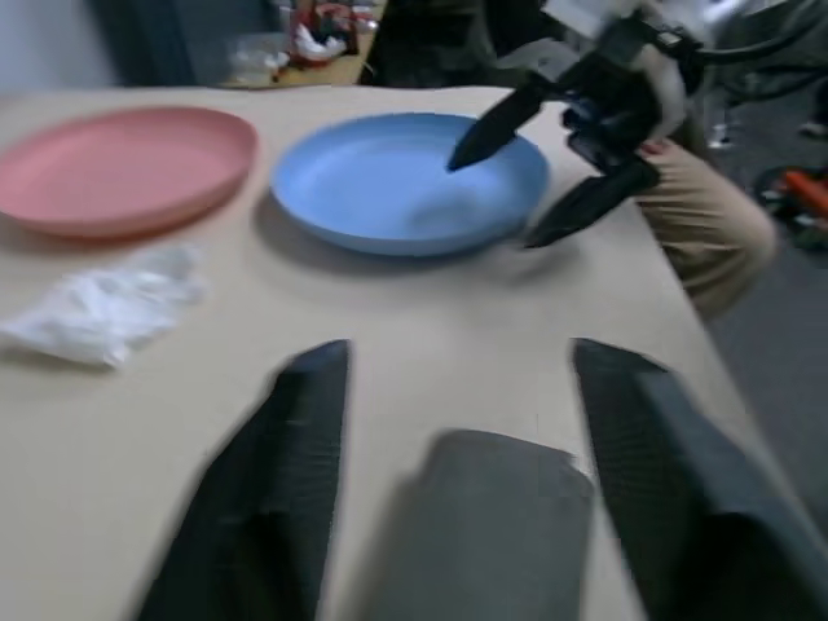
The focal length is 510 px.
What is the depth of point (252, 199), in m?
0.39
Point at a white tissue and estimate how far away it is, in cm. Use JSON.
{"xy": [96, 316], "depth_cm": 27.4}
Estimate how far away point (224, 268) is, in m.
0.32
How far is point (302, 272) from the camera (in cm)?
31.4
